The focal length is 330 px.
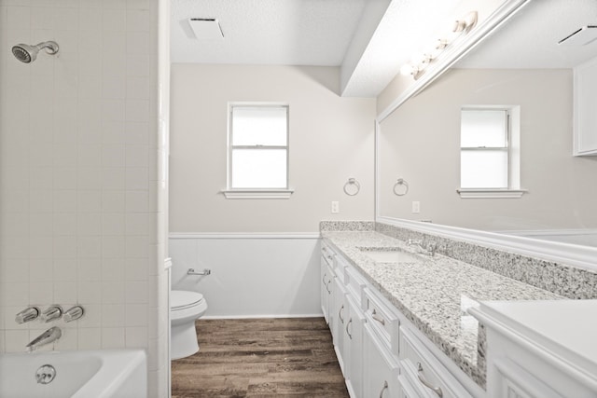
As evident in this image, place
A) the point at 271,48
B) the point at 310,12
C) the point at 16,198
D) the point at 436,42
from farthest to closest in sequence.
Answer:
the point at 271,48
the point at 310,12
the point at 436,42
the point at 16,198

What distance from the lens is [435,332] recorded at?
0.76 m

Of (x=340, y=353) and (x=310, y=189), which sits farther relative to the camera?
(x=310, y=189)

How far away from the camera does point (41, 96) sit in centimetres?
128

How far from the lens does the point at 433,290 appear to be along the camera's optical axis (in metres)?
1.10

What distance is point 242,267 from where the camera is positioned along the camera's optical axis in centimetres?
314

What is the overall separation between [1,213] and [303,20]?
2173 millimetres

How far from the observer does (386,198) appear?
114 inches

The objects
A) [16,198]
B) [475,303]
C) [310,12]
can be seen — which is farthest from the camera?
[310,12]

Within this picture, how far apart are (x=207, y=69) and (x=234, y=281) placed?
6.76 ft

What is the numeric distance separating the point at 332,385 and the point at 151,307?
127 cm

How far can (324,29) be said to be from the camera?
8.34 feet

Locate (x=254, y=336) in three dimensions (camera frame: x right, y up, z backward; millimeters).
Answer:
(-369, -1150, -2719)

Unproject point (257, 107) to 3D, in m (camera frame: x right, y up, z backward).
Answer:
(-0.41, 0.91, -3.26)

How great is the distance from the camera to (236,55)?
298cm

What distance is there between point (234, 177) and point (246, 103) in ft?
2.39

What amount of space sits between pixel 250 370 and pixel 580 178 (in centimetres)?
206

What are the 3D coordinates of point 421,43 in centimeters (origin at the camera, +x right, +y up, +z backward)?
(79, 100, -210)

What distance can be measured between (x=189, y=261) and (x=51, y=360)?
75.1 inches

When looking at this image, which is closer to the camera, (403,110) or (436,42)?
(436,42)

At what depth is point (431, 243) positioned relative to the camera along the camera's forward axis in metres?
1.98

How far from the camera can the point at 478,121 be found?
1.51m

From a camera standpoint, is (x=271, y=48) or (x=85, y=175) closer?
(x=85, y=175)
